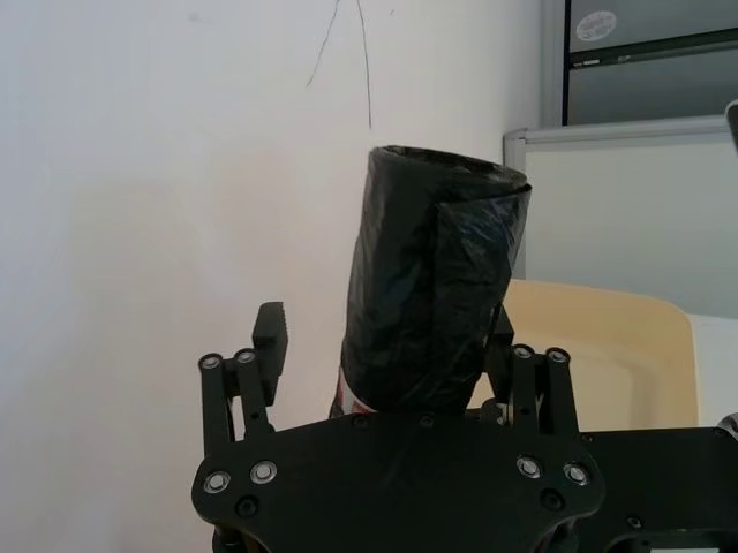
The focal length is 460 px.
Measure the straight-line distance from point column 217, row 413 to point column 487, row 505. Measure in centimetres. 8.3 cm
What is the distance between the camera and point column 217, row 413? Measure in centimetres. 13.7 cm
What depth does the camera see point column 521, row 167 at? Measure in centimetres. 66.0 cm
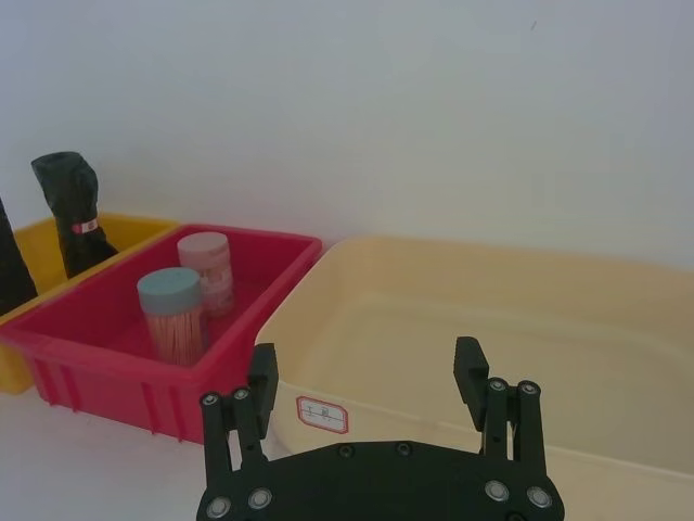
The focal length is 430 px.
Measure the straight-line distance from point column 504, row 486 to point column 646, row 214. Measure in centimetres. 38.2 cm
What is the distance between the camera and point column 599, row 460? Measure in centimetres. 18.9 cm
What depth does the camera see point column 282, row 159 at? Measure in centimetres. 45.8 cm
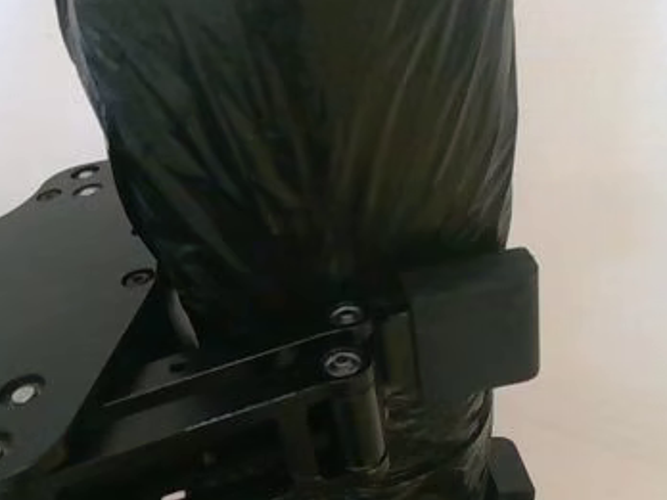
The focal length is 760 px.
Measure the straight-line distance from point column 321, row 330 to point column 209, row 108. Measure in centimetres. 3.3 cm
What is the distance between the camera and point column 330, row 205? Measure in centimetres. 9.0 cm
What depth does the camera see point column 321, row 330 at? Measure in centimetres. 9.9 cm
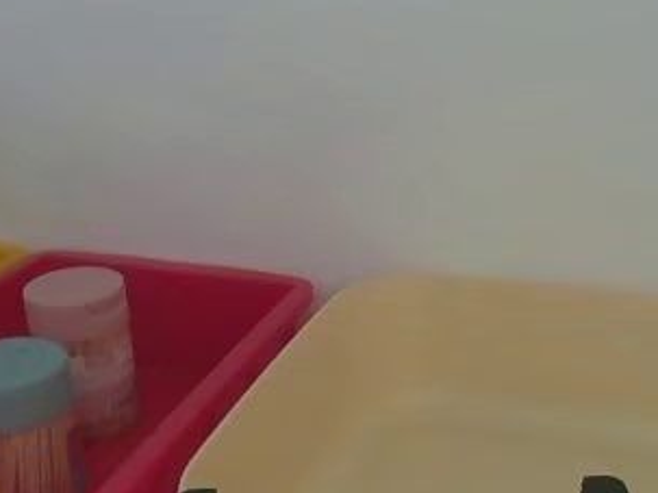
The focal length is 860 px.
Measure the straight-line distance from point column 235, row 94 to point column 652, row 120. Measure in centimetres. 21.1 cm
What is the distance between the camera and point column 609, row 77? Measure in centimetres. 40.2 cm
What depth does the camera see point column 652, row 120 at? Measure in centimetres. 40.2 cm
